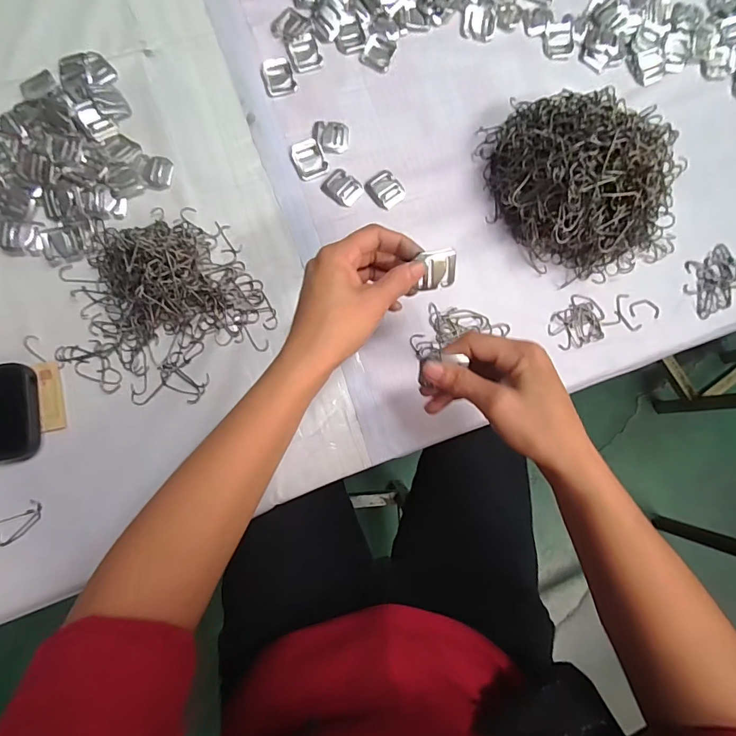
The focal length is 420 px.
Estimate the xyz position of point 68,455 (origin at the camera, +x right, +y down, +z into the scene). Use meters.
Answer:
(-0.262, 0.076, 0.368)

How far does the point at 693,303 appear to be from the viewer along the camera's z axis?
0.443 m

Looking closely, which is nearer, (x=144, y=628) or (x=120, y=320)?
(x=144, y=628)

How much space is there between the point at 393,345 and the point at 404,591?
0.962ft

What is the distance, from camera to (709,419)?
48.41 inches

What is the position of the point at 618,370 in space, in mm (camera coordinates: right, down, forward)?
(256, 3, 430)

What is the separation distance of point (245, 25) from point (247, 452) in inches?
17.22

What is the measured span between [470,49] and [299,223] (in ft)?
0.887

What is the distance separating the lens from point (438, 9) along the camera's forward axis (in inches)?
17.66

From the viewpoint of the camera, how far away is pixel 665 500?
4.026ft

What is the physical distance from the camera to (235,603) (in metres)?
0.444

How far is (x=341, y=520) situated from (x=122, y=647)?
1.013 feet

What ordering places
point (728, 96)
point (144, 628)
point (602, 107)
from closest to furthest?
1. point (144, 628)
2. point (602, 107)
3. point (728, 96)

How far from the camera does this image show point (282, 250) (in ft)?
1.332

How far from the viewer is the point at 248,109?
42.0 cm

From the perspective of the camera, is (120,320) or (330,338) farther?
(120,320)

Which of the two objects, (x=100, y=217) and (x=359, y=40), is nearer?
(x=100, y=217)

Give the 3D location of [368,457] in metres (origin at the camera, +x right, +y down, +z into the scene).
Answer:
(0.000, 0.083, 0.392)

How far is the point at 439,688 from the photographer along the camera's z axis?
0.324 meters

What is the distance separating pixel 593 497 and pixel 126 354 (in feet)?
1.276

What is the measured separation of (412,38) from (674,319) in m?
0.401

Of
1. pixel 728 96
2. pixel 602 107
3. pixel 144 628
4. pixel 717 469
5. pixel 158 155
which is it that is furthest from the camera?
pixel 717 469

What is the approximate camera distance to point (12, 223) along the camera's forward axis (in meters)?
0.384
